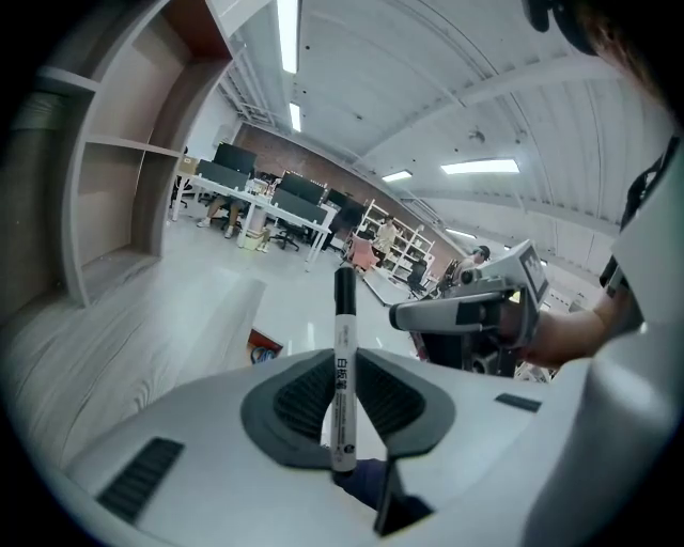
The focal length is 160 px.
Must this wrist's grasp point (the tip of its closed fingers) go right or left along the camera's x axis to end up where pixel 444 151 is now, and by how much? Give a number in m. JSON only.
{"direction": "right", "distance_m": 1.508}

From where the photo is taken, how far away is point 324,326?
1.503 metres

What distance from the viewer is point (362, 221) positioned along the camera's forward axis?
13.603ft

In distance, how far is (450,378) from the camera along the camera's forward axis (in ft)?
0.198

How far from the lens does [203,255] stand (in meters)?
1.374

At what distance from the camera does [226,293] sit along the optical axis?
1.094 ft

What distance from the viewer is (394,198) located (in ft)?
13.418

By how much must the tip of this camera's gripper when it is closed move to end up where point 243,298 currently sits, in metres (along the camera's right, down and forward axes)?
(-0.247, 0.006, 0.240)

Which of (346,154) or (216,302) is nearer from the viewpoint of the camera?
(216,302)

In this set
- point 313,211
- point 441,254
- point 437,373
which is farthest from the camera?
point 441,254

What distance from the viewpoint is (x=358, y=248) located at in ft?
10.012

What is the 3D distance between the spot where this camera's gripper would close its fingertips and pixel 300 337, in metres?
1.263

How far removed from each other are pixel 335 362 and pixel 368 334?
1748mm

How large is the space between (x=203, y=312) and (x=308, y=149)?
444.3 centimetres

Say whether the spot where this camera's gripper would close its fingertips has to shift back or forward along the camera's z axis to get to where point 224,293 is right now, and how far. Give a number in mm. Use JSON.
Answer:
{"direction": "forward", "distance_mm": 222}

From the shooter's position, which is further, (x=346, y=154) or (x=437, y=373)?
(x=346, y=154)

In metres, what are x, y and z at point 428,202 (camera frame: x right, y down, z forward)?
(2.265, -1.899, 3.786)

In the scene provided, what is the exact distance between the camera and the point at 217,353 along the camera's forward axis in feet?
0.670

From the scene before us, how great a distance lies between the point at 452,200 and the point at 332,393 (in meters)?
3.924

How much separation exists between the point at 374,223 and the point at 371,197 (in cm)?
73.3

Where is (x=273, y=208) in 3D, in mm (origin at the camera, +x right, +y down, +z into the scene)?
(-847, -796, 1805)

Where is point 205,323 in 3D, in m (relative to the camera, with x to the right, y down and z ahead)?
(-0.247, 0.089, 0.234)

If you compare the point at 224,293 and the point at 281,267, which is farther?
the point at 281,267

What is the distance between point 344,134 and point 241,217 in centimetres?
256.5

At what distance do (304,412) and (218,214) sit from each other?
318.1cm

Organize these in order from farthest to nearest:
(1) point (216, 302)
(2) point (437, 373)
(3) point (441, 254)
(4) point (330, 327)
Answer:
(3) point (441, 254), (4) point (330, 327), (1) point (216, 302), (2) point (437, 373)

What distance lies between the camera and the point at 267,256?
7.038ft
